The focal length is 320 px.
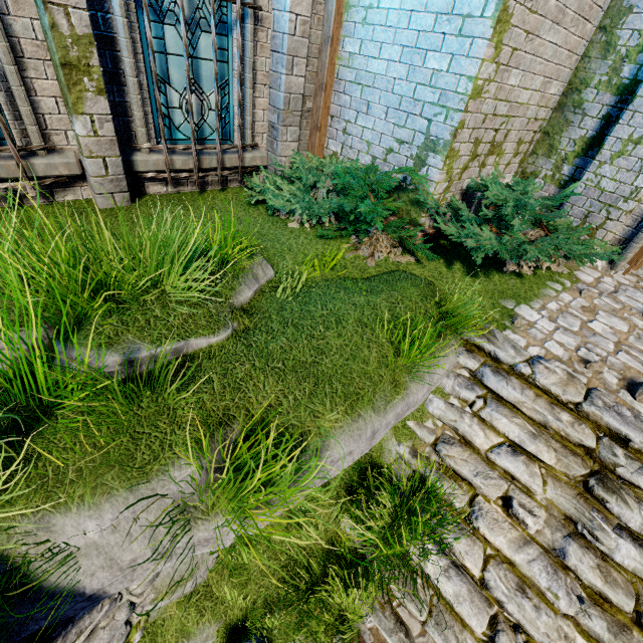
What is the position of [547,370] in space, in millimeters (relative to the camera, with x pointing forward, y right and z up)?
(4125, 2894, -625)

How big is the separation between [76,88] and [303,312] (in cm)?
375

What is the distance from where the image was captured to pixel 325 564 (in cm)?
366

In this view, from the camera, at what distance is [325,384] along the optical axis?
3074mm

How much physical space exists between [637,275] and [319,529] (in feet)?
23.5

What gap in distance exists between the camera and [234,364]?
2.96 meters

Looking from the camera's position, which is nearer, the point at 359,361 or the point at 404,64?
the point at 359,361

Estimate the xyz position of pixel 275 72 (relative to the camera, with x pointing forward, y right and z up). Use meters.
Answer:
(5.26, -0.75, 4.07)

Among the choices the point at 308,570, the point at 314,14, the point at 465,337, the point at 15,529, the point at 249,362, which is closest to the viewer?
the point at 15,529

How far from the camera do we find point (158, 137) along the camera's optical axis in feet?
16.4

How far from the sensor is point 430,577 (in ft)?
11.0

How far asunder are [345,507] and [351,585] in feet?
2.43

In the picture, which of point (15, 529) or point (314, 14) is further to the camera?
point (314, 14)

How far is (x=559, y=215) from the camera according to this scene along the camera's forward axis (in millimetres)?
4820

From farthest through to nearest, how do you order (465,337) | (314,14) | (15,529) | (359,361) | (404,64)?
(314,14) → (404,64) → (465,337) → (359,361) → (15,529)

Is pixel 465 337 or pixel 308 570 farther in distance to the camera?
pixel 465 337

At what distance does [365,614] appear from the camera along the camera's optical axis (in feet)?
11.1

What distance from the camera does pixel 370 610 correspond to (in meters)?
3.38

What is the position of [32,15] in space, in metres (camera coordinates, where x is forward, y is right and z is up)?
(3.54, -3.18, 3.37)

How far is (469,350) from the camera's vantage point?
4480 millimetres

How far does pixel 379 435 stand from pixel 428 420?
130cm

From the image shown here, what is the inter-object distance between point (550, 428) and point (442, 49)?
16.8 feet

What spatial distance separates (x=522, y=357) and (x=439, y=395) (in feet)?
3.99
